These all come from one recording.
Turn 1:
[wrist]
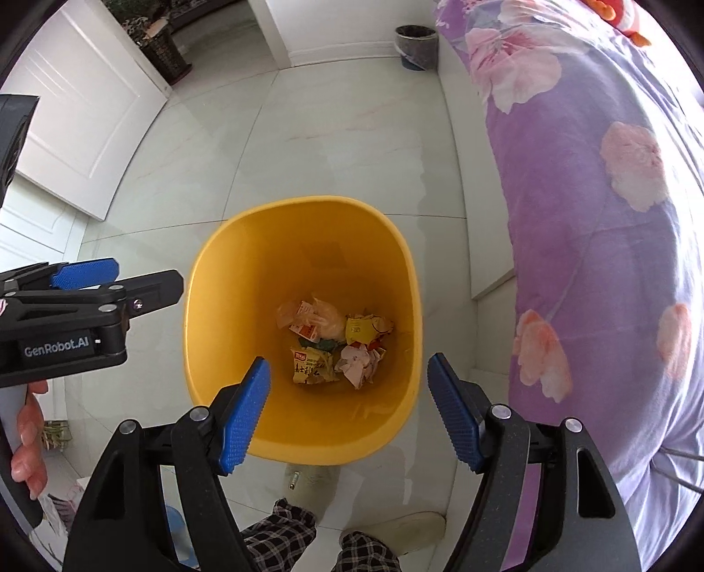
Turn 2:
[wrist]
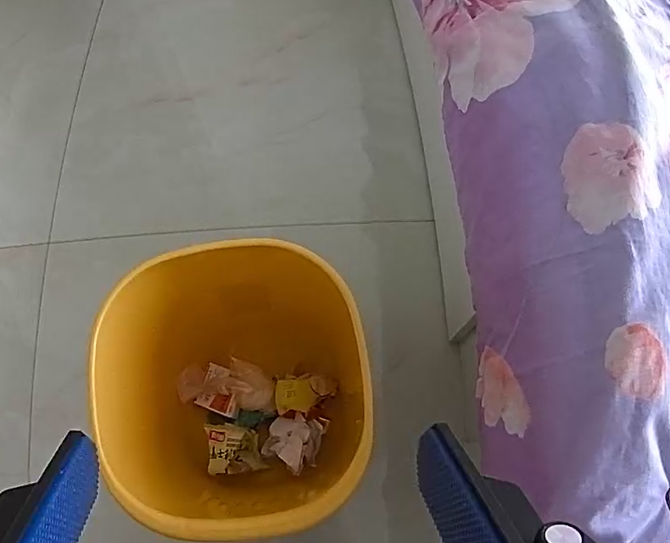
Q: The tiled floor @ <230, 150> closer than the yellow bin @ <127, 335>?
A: No.
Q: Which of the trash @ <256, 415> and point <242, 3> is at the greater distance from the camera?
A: Point <242, 3>.
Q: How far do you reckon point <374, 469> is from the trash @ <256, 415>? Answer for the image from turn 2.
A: 23.8 centimetres.
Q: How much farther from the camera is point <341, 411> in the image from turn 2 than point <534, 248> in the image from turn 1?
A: 37.4 centimetres.
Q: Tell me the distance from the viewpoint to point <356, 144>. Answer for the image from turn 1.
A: 68.6 centimetres.
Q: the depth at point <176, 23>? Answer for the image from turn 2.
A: 98.6 centimetres.
